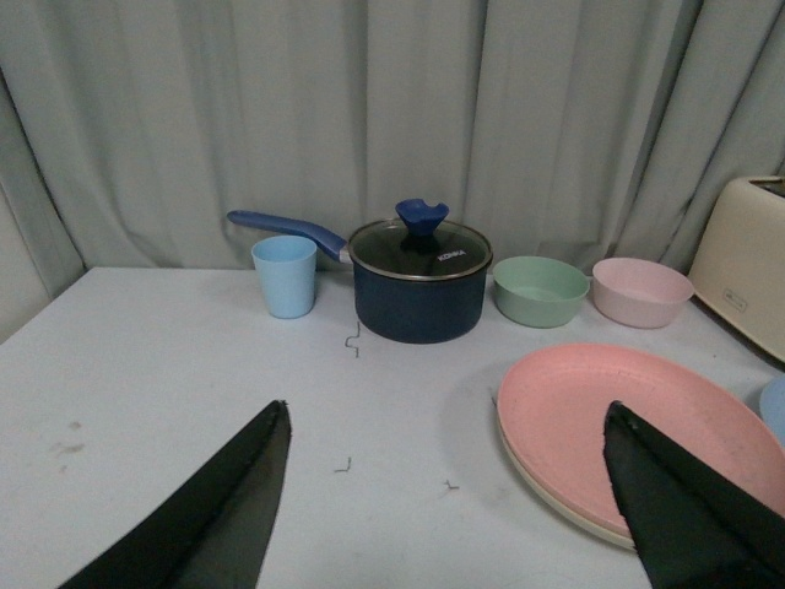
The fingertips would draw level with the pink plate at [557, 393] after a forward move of 11.4 inches.
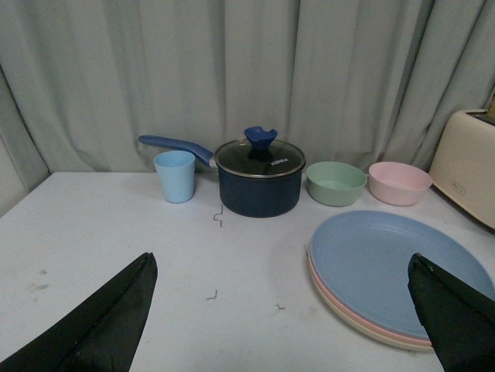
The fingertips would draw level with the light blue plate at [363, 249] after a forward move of 11.2 inches.
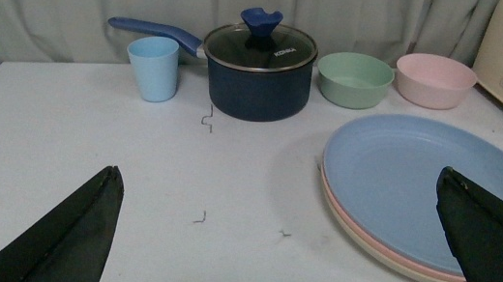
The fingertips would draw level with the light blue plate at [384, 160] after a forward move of 11.3 inches.
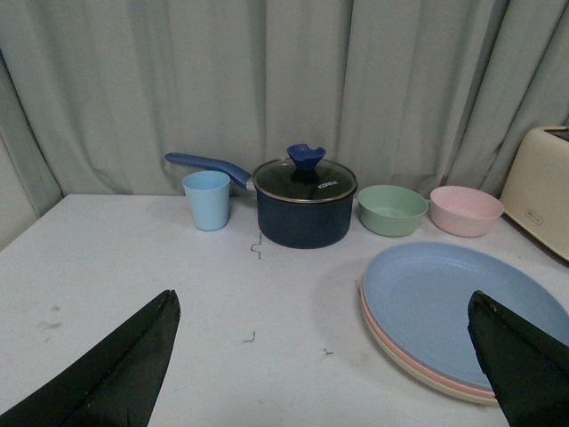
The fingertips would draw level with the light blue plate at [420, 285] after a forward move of 11.3 inches.
